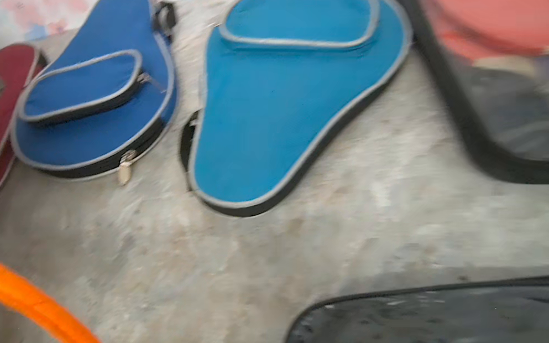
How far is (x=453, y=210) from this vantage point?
0.334 metres

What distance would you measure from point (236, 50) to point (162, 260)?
22.2 centimetres

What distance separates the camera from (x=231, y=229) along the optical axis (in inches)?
13.43

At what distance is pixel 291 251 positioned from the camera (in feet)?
1.067

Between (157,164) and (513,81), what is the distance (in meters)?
0.319

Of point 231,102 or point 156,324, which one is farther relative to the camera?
point 231,102

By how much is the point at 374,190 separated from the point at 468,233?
71 millimetres

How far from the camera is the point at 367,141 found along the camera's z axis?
37.4 cm

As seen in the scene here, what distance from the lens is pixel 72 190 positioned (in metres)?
0.368

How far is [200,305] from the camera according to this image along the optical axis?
0.308 metres

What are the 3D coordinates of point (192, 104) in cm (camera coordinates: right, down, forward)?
(-9.7, -7.1, 41.7)

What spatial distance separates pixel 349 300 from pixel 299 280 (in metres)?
0.051

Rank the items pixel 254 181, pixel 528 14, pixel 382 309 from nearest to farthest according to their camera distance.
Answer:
pixel 382 309 < pixel 254 181 < pixel 528 14

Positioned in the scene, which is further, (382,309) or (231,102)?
(231,102)

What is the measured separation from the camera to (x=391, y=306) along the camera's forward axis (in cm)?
26.3

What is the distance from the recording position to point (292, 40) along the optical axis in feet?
1.306

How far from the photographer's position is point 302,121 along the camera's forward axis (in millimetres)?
346

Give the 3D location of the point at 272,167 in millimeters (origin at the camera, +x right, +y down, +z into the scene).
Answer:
(-5, -3, 326)

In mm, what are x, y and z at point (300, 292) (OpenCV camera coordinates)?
(17, 89, 305)

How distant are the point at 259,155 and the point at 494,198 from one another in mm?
184

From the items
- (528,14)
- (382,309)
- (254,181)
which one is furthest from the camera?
(528,14)

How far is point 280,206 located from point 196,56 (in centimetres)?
23.1
